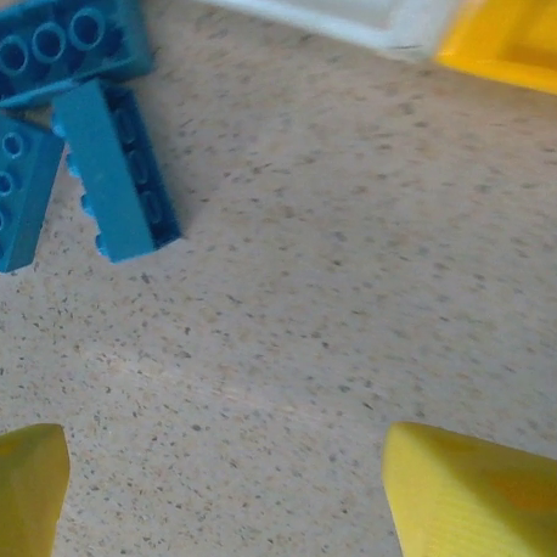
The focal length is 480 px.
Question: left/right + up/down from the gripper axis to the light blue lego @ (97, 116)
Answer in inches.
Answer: Aligning the claw with the light blue lego @ (97, 116) in the gripper frame takes 1.7 inches left and 1.9 inches up.

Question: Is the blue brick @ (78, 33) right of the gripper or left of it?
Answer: It's left for the blue brick @ (78, 33).

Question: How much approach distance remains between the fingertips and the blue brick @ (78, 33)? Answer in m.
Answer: 0.123 meters more.

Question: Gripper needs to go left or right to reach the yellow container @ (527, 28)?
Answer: Right, that's it.

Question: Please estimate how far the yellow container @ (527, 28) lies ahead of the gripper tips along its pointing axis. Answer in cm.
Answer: 7.0 centimeters from the fingertips.

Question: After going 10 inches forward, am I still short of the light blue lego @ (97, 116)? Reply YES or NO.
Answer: NO

